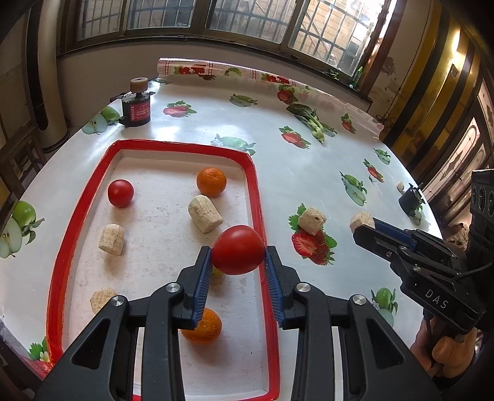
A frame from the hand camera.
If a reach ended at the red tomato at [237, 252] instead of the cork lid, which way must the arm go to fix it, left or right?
left
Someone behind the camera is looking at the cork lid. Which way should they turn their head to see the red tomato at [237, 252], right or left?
right
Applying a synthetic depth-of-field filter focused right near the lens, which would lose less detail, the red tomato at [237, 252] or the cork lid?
the red tomato
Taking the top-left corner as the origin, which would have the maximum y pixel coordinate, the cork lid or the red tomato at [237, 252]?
the red tomato
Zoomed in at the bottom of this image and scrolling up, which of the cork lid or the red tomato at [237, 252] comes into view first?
the red tomato
